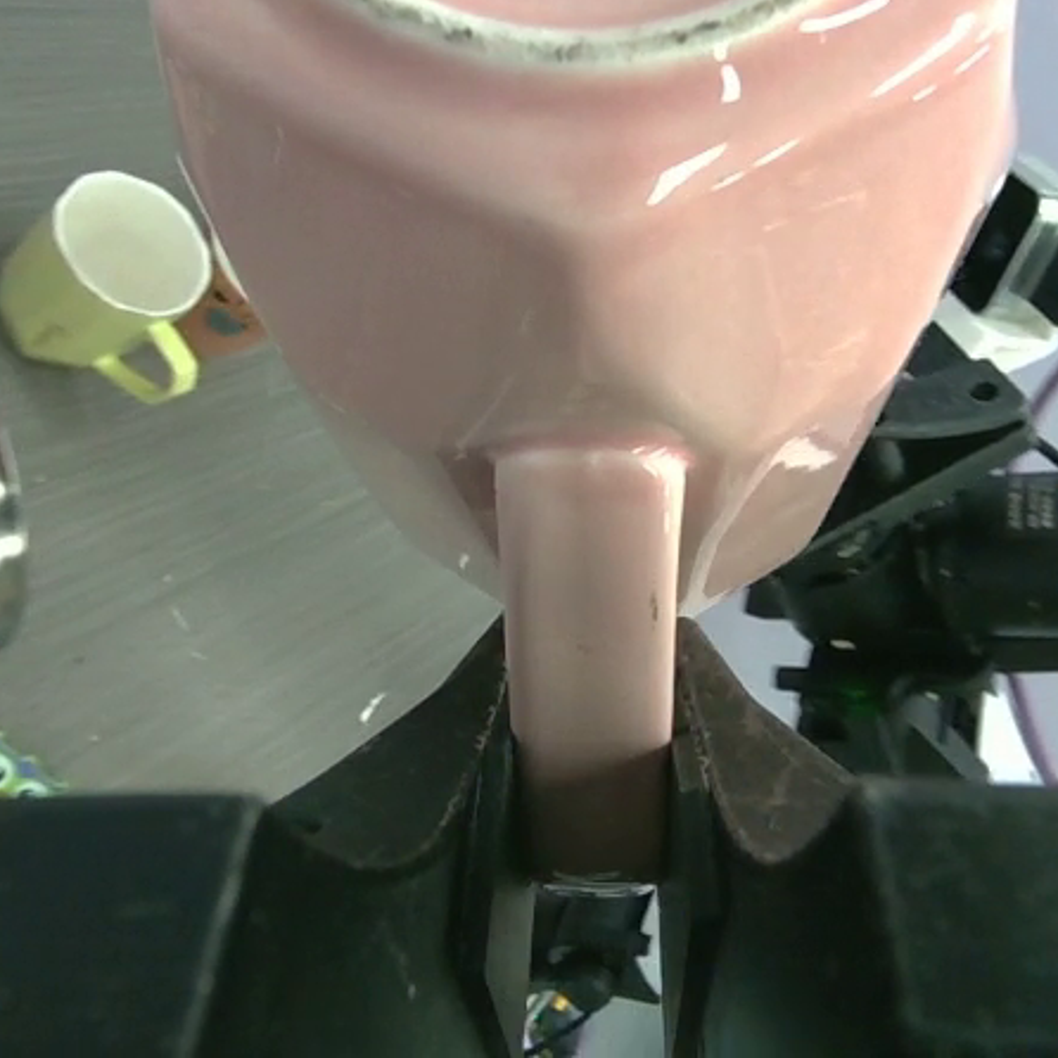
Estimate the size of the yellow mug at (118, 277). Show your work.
Physical span ≈ 10.8 cm
Endpoints: (84, 366), (154, 187)
Span in the image = √((154 − 84)² + (366 − 187)²) = 192 px
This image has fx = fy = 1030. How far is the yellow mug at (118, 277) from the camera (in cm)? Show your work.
Depth = focal length × physical span ÷ span in the image = 1030 × 10.8 ÷ 192 = 57.9 cm
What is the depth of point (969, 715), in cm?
40.5
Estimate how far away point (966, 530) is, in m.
0.34
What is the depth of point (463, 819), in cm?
7.0
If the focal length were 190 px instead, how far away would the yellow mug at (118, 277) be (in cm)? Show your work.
Depth = focal length × physical span ÷ span in the image = 190 × 10.8 ÷ 192 = 10.7 cm
